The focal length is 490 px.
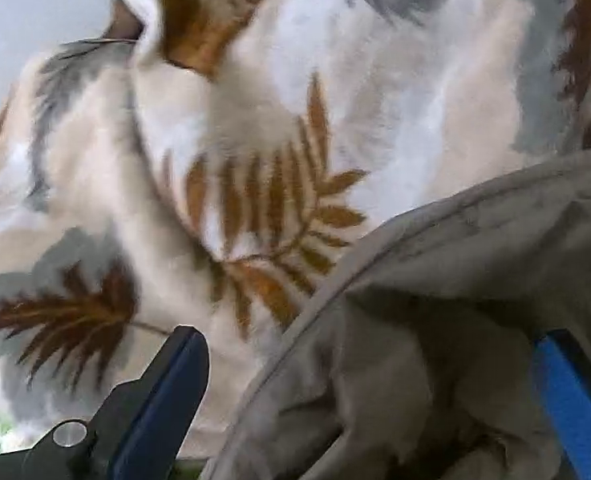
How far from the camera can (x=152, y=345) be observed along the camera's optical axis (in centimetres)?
25.0

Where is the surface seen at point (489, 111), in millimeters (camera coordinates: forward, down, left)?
(199, -56, -84)

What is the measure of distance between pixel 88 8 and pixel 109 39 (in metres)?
0.092

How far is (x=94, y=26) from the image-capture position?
1.287 feet

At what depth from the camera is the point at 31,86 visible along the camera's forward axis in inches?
13.32

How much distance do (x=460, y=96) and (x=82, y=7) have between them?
354mm

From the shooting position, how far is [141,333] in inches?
9.99

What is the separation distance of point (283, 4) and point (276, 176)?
0.094m

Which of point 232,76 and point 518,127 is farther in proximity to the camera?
point 232,76

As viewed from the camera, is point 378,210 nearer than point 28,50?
Yes

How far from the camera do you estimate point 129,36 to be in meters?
0.326

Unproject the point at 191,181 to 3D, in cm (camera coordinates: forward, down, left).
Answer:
(25.2, -2.9, 5.5)

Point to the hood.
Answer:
[460, 288]

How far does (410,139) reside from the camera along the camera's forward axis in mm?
225

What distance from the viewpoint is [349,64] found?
228mm

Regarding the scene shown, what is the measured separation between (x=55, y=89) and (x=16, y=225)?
10.3 cm

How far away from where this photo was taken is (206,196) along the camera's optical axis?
0.817 feet
